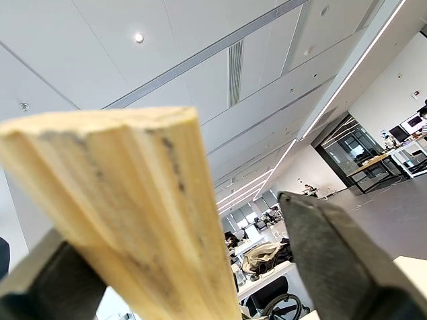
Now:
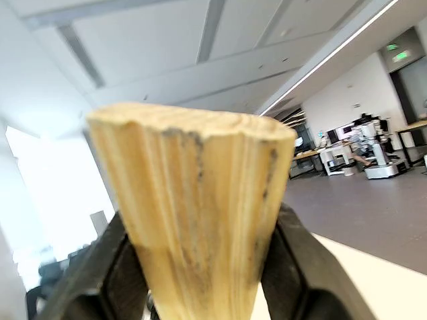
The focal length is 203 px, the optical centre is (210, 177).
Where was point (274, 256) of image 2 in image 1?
on the gripper
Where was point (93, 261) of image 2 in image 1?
on the gripper
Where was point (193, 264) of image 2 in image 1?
moved
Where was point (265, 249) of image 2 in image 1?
on the gripper
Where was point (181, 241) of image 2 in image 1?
moved
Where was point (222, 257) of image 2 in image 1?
moved
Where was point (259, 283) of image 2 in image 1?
on the gripper
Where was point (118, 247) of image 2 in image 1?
on the gripper
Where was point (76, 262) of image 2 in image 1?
on the gripper
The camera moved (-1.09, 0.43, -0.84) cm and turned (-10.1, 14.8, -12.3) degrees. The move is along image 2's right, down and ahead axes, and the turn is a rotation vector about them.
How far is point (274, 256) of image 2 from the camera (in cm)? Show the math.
Match in image 1: it moves with the camera, so can't triangulate
Depth by eye: about 6.5 cm
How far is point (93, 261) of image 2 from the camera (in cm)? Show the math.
Match in image 1: it moves with the camera, so can't triangulate
Depth by eye: about 5.8 cm
